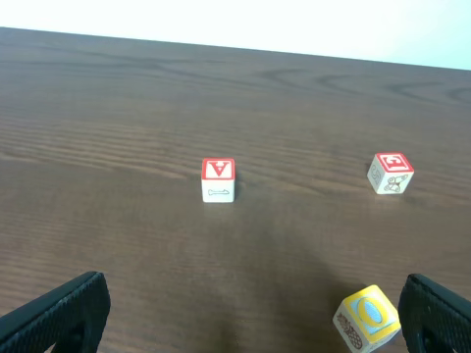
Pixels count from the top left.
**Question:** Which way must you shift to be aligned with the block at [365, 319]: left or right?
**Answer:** right

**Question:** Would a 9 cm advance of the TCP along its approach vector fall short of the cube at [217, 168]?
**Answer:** Yes.

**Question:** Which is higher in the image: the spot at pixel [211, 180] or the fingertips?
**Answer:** The spot at pixel [211, 180].

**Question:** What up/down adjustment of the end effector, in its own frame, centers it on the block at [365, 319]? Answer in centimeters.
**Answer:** down: 9.8

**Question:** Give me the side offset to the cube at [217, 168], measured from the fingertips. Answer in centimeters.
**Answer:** left: 3.2

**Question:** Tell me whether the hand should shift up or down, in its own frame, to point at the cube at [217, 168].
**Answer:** down

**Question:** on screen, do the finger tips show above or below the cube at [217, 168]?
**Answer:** Below.

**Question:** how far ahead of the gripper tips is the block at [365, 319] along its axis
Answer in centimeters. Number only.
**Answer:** 7.1

